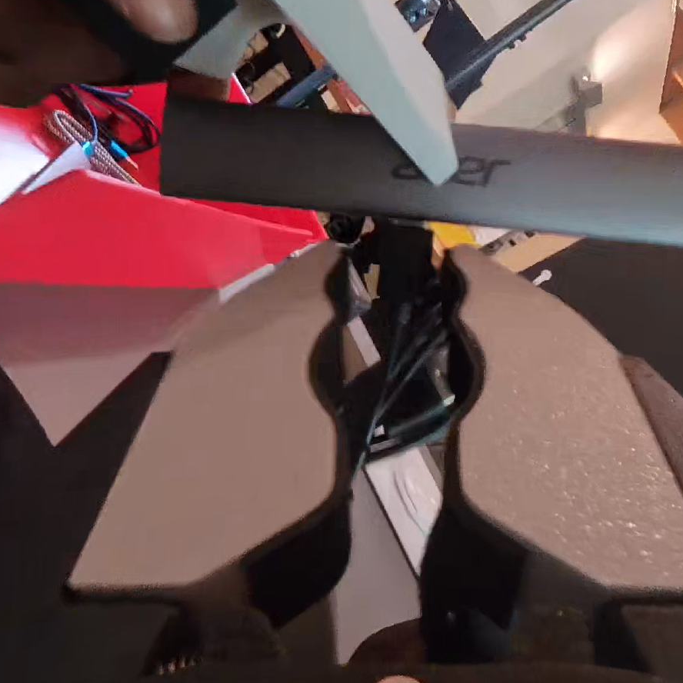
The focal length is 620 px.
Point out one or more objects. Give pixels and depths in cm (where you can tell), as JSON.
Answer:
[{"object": "dark cable", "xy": [398, 358]}, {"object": "hub", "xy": [451, 183], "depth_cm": 12.3}]

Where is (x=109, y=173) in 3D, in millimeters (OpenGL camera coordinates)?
(-171, 128, -475)

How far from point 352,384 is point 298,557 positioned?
0.07 m

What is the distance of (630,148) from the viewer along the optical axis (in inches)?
4.77

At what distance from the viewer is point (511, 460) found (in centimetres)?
7.8

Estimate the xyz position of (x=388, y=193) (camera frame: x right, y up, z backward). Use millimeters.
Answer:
(10, 30, -124)

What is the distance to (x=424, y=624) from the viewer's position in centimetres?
46.2

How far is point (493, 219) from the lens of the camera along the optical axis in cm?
12.5

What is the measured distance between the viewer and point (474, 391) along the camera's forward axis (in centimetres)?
8.9

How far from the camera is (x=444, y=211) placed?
125mm

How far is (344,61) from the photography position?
0.11 m

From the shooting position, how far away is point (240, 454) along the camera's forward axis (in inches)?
3.18

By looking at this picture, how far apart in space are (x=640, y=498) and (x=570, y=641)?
21 millimetres
